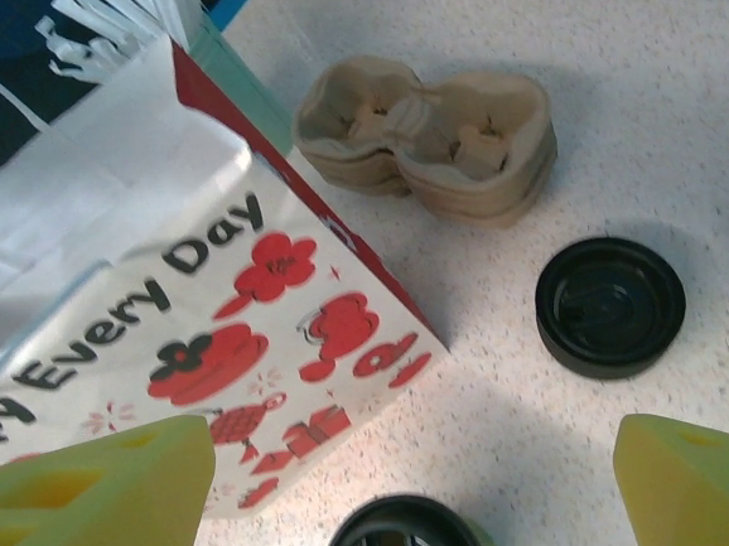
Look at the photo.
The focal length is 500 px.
Which half of the picture would contain the black lid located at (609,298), right or left, after a flip that keeps the left and right edges where they are?
right
To retreat from the black lid, should a gripper at the image's centre head left or right in the picture?
left
